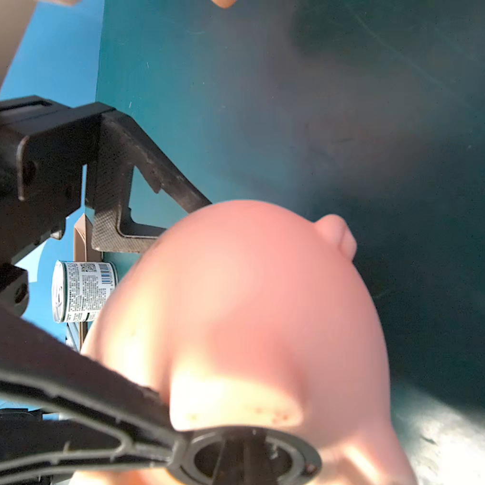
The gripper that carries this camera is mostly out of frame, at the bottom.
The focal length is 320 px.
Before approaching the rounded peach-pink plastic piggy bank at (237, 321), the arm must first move 0.0 centimeters to the right and 4.3 centimeters up.
